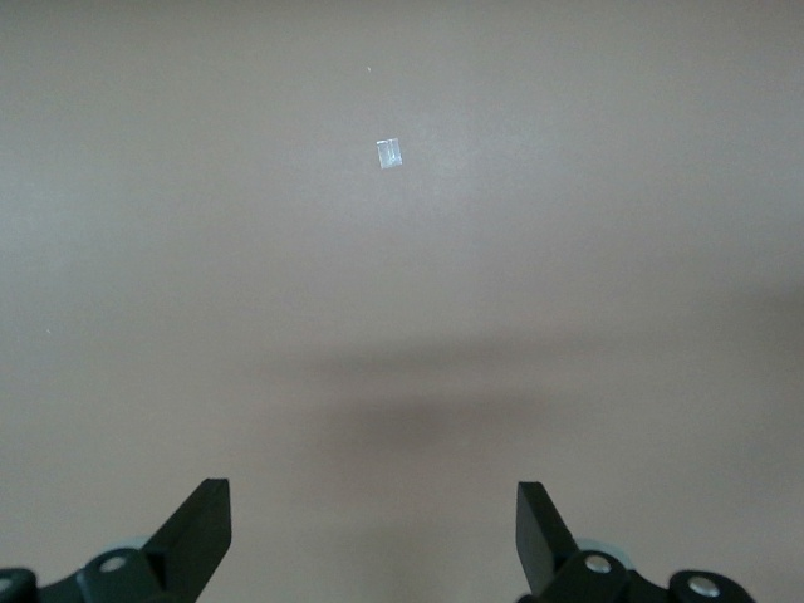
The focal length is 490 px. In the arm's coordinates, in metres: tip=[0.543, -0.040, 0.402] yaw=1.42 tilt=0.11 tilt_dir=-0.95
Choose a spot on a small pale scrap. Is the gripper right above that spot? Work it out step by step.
Small pale scrap: pixel (386, 147)
Spot straight below the gripper: (424, 302)
Offset right in the picture ≈ -0.039 m
Offset up in the picture ≈ 0.176 m
Picture right, in the arm's axes = (cos(yaw), sin(yaw)) = (cos(1.42), sin(1.42)) = (0.150, 0.989)
Picture up, in the arm's axes = (-sin(yaw), cos(yaw)) = (-0.989, 0.150)
Move = offset right × picture right + offset up × picture up = -0.039 × (0.150, 0.989) + 0.176 × (-0.989, 0.150) = (-0.180, -0.012) m
New position = tip + move = (0.543, -0.040) + (-0.180, -0.012) = (0.363, -0.052) m
Distance to move = √((-0.180)² + (-0.012)²) = 0.180 m
Lined up (within 0.02 m)? 0.180 ≥ 0.02, so no
